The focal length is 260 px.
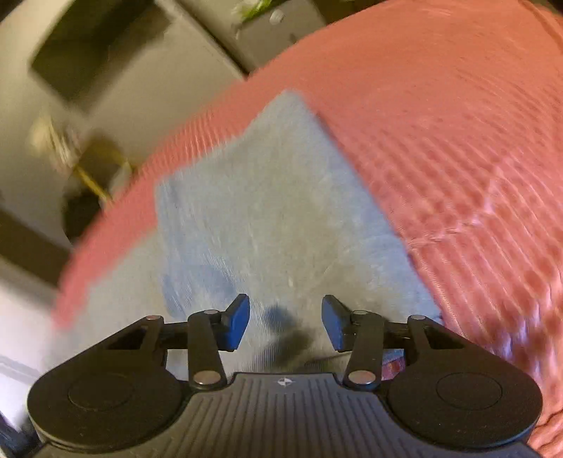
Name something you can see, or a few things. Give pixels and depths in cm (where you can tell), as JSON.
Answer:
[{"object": "pants", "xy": [267, 211]}, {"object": "pink cover", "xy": [440, 123], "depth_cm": 19.5}, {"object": "cabinet", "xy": [116, 70], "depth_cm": 133.1}]

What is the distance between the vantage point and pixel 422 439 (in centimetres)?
3.5

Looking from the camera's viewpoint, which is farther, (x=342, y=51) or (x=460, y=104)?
(x=342, y=51)

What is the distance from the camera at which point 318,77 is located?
34.6cm

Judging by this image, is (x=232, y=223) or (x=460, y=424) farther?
(x=232, y=223)

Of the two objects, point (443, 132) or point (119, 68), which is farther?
point (119, 68)

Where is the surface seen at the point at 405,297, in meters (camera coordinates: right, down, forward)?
(0.065, 0.030, 0.130)

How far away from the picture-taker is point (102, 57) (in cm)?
115.9

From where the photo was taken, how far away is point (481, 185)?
156mm

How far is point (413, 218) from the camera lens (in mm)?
182

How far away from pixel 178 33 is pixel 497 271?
82.75 inches

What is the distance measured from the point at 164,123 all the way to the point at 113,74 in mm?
626

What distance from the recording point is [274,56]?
1.23m

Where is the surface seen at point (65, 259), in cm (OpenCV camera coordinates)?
(-263.7, 20.1, 230.6)

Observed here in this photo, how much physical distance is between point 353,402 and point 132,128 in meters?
2.29

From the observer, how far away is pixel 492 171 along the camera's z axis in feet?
0.51

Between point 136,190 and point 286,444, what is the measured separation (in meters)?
0.66

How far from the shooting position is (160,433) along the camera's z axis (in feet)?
0.12
